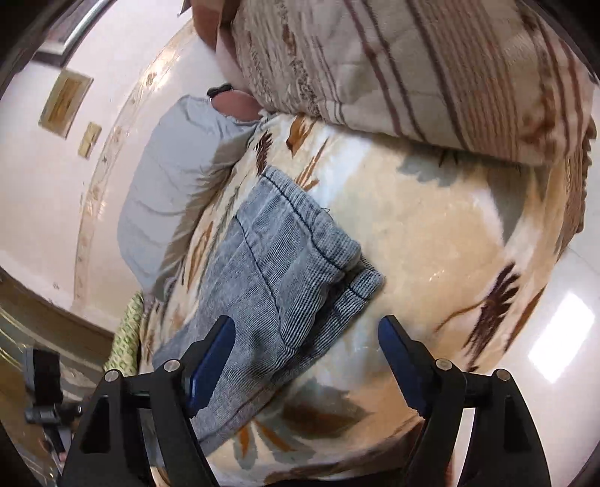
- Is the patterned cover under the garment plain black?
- No, it isn't.
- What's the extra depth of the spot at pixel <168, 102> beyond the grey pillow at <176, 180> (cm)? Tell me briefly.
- Depth difference is 12.7 cm.
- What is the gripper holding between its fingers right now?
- The gripper's fingers are open and not gripping anything.
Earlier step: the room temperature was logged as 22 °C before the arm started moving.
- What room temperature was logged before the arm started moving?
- The logged room temperature was 22 °C.
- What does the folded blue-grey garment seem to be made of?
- Denim or ribbed fabric
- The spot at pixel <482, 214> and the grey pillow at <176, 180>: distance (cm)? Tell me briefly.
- Just about 67.9 cm.
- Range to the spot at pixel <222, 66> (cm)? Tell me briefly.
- About 64.0 cm from the camera.
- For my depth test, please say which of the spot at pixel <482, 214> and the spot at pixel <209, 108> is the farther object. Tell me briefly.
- The spot at pixel <209, 108>, I'd say.
